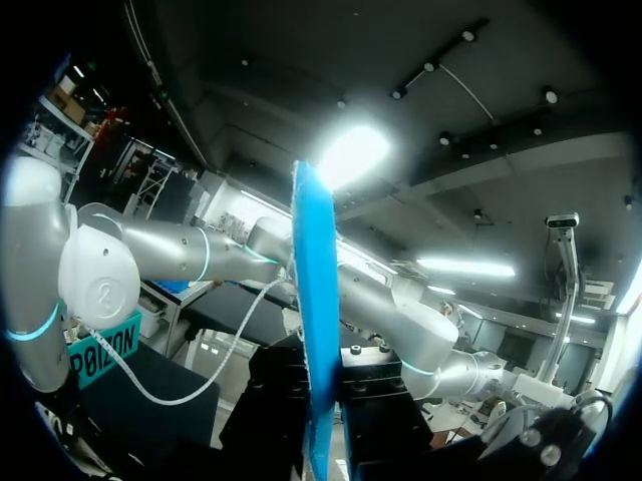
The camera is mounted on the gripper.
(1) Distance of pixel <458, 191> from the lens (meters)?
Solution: It's roughly 2.61 m from the lens.
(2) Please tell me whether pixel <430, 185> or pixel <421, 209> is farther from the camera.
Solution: Pixel <421, 209>.
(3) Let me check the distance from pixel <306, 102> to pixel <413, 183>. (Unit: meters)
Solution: Straight line: 1.81 m.
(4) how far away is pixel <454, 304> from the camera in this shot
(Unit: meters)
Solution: That's 5.31 m.
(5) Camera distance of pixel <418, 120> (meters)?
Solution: I'd say 1.82 m.
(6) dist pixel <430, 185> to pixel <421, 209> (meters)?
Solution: About 0.97 m apart.
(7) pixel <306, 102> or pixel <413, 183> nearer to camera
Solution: Pixel <306, 102> is in front.
